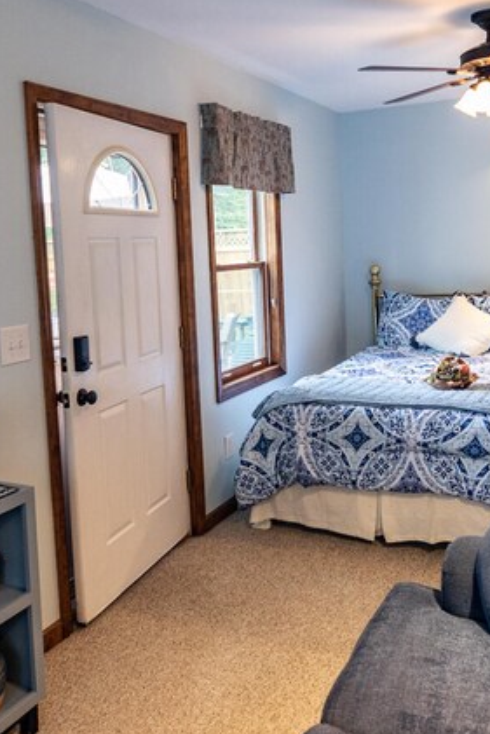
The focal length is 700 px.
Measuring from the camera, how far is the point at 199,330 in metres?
3.75

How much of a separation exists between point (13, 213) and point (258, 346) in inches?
88.3

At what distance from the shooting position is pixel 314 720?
7.78ft

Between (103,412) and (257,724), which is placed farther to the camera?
(103,412)

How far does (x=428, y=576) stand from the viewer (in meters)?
3.22

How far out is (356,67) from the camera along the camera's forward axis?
399 centimetres

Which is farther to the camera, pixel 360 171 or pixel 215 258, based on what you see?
pixel 360 171

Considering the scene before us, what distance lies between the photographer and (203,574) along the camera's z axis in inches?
134

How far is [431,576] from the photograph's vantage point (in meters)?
3.22

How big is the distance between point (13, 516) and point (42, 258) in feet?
3.18

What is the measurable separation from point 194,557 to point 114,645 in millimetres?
752

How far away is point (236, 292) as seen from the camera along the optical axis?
14.3 ft

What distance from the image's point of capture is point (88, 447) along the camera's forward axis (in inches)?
119

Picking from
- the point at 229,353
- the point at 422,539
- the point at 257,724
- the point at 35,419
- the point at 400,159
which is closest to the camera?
the point at 257,724

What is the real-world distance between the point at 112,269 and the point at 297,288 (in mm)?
2033

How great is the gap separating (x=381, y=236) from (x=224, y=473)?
8.18 feet

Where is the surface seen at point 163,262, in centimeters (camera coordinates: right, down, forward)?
(-38, -53, 344)

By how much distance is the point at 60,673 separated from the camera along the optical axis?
2.78m

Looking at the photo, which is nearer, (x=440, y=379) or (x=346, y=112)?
(x=440, y=379)

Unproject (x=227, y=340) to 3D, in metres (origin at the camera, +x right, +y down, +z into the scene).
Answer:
(-0.09, -0.18, 4.26)

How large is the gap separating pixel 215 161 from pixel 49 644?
2.36 meters

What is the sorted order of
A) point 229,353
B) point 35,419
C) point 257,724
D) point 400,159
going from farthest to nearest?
point 400,159
point 229,353
point 35,419
point 257,724

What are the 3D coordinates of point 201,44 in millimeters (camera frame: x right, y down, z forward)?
(-219, -1702, 3550)
